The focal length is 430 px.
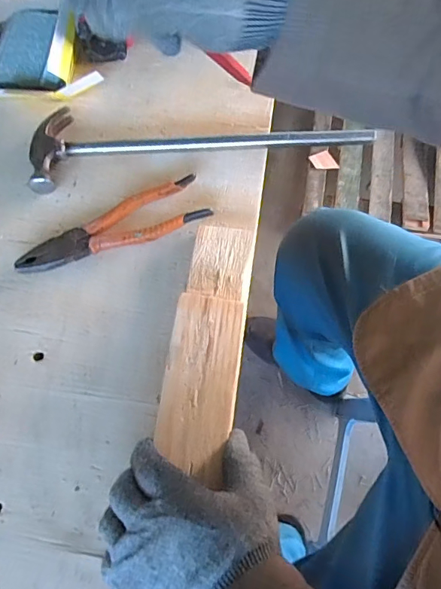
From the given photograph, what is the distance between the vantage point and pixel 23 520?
357mm

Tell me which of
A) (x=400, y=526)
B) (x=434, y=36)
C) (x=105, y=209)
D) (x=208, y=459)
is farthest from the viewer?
(x=105, y=209)

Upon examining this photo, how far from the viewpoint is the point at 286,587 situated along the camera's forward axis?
0.278m

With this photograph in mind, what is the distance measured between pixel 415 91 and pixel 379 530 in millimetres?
378

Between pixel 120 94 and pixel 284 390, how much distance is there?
68.9 centimetres

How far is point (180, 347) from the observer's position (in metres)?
0.372

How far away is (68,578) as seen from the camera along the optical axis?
0.339 metres

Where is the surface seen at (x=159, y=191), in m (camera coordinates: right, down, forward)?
(-0.062, -0.105, 0.445)

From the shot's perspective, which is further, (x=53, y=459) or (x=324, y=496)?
(x=324, y=496)

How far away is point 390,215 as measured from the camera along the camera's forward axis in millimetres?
985

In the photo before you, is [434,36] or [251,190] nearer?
[434,36]

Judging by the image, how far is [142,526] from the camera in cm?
28.5

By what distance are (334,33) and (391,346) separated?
0.326 meters

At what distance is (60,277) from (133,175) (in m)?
0.134

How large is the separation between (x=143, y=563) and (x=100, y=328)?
0.203 m

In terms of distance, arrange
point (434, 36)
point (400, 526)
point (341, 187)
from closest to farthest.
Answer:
point (434, 36) → point (400, 526) → point (341, 187)

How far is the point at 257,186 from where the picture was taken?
455 mm

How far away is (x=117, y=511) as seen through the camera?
0.303 m

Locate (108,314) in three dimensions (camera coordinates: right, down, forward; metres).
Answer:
(-0.107, 0.019, 0.415)

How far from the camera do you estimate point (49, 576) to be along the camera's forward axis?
1.120 feet

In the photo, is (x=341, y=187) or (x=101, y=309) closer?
(x=101, y=309)

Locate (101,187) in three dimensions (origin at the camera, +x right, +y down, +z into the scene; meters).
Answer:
(-0.127, -0.114, 0.463)
